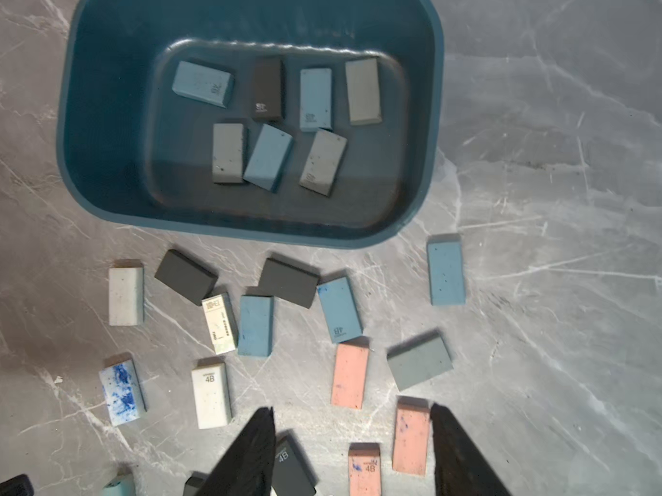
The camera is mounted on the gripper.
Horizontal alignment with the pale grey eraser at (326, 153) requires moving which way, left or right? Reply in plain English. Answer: The lateral correction needed for the pale grey eraser at (326, 153) is to the left.
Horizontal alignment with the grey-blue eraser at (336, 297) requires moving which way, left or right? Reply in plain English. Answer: The lateral correction needed for the grey-blue eraser at (336, 297) is to the left.
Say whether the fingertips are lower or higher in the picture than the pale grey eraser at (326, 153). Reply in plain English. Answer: In the picture, the fingertips appear lower than the pale grey eraser at (326, 153).
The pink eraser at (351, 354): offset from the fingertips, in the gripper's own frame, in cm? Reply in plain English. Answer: The TCP reaches the pink eraser at (351, 354) after a tool-frame translation of 0.3 cm to the left, 9.6 cm down and 12.4 cm forward.
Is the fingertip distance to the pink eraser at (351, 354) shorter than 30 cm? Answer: Yes.
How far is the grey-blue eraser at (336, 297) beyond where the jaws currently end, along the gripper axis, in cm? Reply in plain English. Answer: Depth-wise, along the approach, the grey-blue eraser at (336, 297) lies in front of the fingers by 14.4 cm.
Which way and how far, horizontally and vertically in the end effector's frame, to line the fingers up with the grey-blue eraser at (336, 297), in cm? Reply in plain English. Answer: To center the grey-blue eraser at (336, 297) on the tool axis, the gripper moves 1.5 cm to the left and 6.0 cm down.
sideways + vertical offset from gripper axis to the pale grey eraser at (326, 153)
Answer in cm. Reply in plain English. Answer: Aligning the claw with the pale grey eraser at (326, 153) in the end effector's frame takes 2.3 cm to the left and 3.3 cm up.
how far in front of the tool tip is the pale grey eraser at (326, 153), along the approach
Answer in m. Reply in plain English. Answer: The remaining forward travel before the fingers are even with the pale grey eraser at (326, 153) is 0.191 m.
